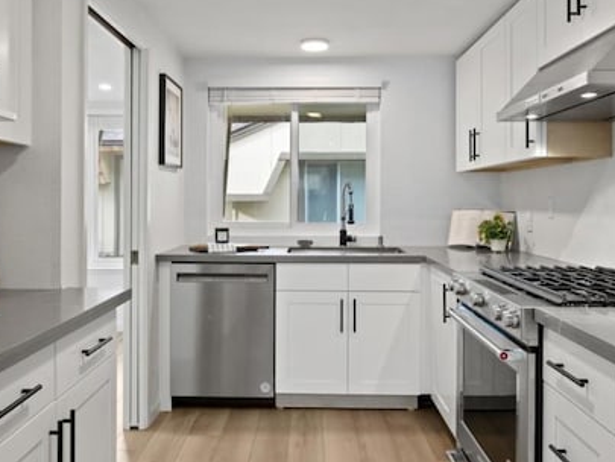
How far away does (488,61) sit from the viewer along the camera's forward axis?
3457 mm

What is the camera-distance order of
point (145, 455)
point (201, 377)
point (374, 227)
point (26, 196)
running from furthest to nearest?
1. point (374, 227)
2. point (201, 377)
3. point (145, 455)
4. point (26, 196)

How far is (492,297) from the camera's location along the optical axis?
216 centimetres

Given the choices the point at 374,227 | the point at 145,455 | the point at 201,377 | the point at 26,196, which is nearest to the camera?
the point at 26,196

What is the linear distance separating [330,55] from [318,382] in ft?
7.32

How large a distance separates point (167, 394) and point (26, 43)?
7.48ft

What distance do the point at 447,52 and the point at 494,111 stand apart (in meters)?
0.92

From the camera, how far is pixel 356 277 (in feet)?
11.9

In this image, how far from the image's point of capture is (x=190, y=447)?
3.12m

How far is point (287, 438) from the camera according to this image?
3.24 metres

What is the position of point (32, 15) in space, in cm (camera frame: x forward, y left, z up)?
(216, 102, 80)

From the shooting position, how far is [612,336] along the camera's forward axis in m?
1.44

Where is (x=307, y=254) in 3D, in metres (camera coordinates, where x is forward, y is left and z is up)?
(3.66, 0.00, -0.14)

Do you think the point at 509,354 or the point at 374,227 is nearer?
the point at 509,354

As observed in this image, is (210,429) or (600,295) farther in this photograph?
(210,429)

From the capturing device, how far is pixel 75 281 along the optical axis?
2.30 m

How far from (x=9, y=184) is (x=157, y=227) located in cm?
142

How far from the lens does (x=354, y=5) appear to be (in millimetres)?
3125

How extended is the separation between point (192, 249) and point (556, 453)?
2.61m

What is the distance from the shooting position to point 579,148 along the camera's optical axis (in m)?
2.69

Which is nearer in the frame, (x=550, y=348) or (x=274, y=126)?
(x=550, y=348)

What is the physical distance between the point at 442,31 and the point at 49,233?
2.59 m

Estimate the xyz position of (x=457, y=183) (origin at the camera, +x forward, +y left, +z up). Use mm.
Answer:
(4274, -1083, 347)
